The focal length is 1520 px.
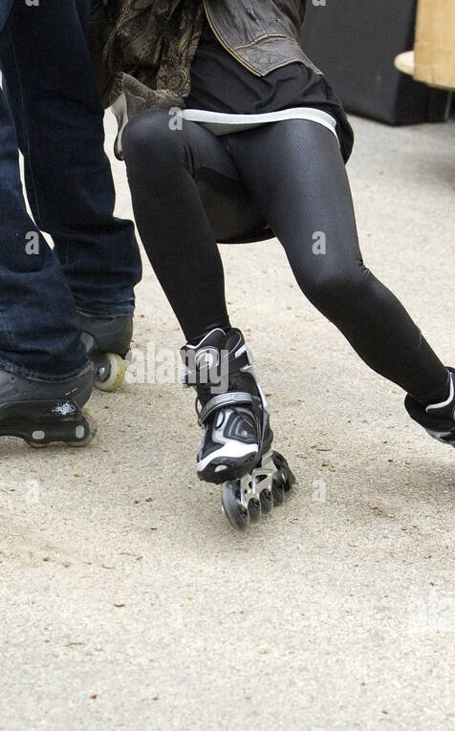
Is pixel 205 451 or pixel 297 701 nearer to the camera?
pixel 297 701

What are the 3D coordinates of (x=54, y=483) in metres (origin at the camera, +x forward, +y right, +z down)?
(2.75, -0.32, 0.22)

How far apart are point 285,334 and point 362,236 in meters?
0.87

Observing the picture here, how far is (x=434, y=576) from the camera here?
2.47 meters

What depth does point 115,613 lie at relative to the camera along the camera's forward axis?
2297 mm

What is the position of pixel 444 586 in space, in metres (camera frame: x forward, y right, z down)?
(2.44, 0.35, 0.36)

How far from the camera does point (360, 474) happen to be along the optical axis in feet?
9.40

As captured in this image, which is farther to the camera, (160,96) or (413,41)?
(413,41)

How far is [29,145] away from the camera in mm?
2966

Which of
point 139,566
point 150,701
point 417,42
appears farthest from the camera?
point 417,42

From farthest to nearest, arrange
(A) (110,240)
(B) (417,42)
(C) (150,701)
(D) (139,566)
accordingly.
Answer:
(B) (417,42) > (A) (110,240) > (D) (139,566) > (C) (150,701)

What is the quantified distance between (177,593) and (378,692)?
0.39m

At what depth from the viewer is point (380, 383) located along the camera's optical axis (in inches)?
130

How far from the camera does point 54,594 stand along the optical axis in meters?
2.34

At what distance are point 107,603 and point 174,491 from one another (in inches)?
18.1

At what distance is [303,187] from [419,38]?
87.5 inches

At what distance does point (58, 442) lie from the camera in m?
2.92

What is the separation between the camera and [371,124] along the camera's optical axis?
18.2 feet

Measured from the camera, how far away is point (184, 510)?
8.78 feet

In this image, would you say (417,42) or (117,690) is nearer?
(117,690)

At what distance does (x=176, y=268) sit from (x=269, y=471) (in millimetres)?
389

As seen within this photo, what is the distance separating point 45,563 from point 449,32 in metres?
2.65

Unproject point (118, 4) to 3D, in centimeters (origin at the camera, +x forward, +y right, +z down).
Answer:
(281, -20, -67)
